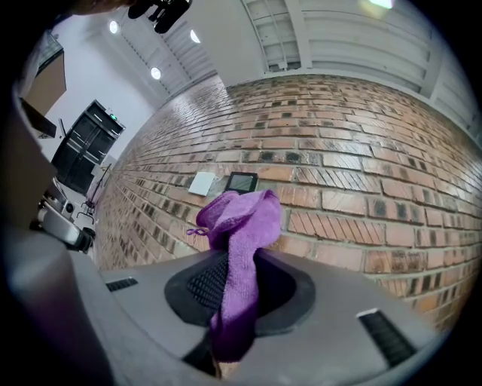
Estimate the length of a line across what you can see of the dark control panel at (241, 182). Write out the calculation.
Actual size ≈ 9.0 cm
Edges: (227, 180), (256, 185)
Apparent size = √((256 - 227)² + (185 - 180)²) = 29 px
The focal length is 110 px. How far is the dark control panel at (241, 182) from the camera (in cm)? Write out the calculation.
Distance = focal length × actual size / apparent size = 110 × 9.0 / 29 = 34.1 cm
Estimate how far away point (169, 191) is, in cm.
47.7
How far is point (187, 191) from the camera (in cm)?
42.6
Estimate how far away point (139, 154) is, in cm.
116.3
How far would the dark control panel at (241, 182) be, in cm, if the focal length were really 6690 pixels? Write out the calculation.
Distance = focal length × actual size / apparent size = 6690 × 9.0 / 29 = 2076.2 cm
